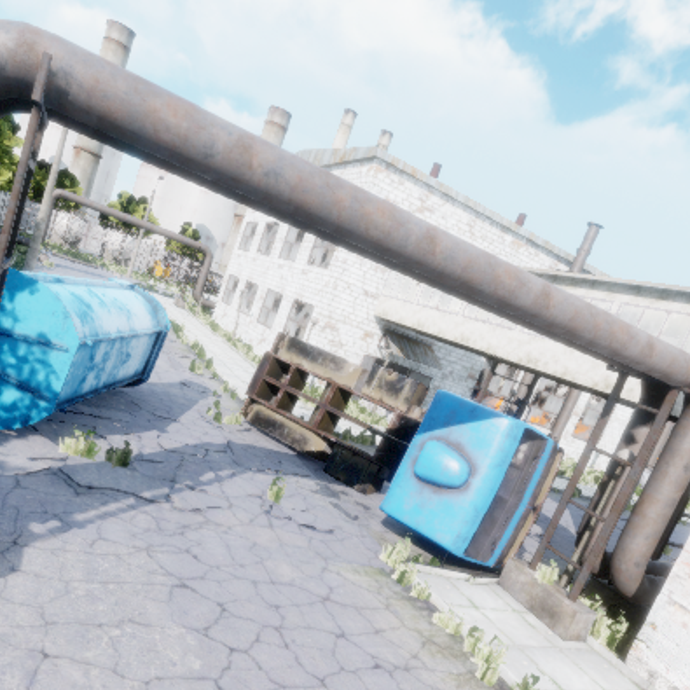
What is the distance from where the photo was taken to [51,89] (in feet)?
16.2

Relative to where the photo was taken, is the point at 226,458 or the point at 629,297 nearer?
the point at 226,458

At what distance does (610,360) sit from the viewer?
399 inches

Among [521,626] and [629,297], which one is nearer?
[521,626]

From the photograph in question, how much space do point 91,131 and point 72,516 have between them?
5061 millimetres

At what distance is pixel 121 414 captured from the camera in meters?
12.8

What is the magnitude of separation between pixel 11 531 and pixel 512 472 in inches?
353

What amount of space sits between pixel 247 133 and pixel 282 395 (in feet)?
33.9

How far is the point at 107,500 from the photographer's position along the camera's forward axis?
8388 mm

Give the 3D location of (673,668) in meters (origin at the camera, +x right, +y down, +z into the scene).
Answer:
(5.28, 5.24, 8.83)

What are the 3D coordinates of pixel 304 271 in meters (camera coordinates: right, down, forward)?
(-2.20, -3.71, 30.04)

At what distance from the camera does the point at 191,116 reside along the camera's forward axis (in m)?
5.46

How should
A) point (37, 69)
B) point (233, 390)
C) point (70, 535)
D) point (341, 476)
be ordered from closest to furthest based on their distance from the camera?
point (37, 69)
point (70, 535)
point (341, 476)
point (233, 390)

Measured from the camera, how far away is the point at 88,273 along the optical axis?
4501cm

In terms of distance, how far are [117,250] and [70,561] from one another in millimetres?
66010

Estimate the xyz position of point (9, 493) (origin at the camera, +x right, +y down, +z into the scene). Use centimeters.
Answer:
(-480, 213, 750)

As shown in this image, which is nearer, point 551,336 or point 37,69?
point 37,69

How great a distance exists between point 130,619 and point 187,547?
205cm

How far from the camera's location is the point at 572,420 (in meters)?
35.9

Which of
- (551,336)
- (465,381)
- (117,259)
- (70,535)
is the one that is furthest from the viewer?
(117,259)

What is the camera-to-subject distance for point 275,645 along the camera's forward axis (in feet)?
20.9

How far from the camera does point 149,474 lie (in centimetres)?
1002

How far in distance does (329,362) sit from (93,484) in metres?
7.91
